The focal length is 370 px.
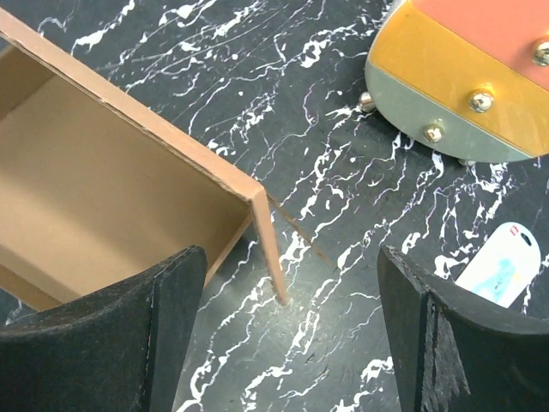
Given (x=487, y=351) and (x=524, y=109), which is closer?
(x=487, y=351)

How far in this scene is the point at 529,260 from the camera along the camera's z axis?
1.520ft

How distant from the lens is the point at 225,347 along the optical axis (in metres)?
0.38

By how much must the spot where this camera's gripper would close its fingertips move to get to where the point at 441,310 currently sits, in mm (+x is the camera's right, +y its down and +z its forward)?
(31, 4, -70)

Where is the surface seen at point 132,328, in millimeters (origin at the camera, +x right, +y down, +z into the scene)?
(-33, 29, 90)

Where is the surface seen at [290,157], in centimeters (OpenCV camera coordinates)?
(2.0, -5.7, 43.7)

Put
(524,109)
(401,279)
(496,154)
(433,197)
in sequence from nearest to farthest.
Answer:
(401,279) < (524,109) < (496,154) < (433,197)

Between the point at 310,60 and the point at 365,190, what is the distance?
18.1 centimetres

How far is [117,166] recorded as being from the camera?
1.305 feet

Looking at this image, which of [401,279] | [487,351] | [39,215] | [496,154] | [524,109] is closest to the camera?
[487,351]

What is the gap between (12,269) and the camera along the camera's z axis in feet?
1.18

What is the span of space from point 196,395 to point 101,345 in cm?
32.6

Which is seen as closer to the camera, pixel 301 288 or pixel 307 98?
pixel 301 288

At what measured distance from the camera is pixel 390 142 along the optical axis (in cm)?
46.8

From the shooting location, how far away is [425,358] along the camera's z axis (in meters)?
0.09

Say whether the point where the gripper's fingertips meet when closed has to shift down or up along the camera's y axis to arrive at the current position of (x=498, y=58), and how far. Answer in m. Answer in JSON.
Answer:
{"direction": "up", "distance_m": 0.146}

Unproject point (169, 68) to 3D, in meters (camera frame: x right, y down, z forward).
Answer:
(-0.118, -0.157, 0.435)

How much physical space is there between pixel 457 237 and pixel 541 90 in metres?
0.20

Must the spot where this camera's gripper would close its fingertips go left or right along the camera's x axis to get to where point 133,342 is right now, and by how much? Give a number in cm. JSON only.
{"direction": "left", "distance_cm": 3.9}

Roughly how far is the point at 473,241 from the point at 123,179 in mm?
421

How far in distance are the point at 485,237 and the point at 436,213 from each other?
7.6cm

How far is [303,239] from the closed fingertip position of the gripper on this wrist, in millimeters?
270

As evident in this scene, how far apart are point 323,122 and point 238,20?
0.17 meters

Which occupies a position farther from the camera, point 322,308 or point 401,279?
point 322,308

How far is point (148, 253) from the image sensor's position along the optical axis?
15.10 inches

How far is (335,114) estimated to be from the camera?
18.20 inches

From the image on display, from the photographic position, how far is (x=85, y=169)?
15.41 inches
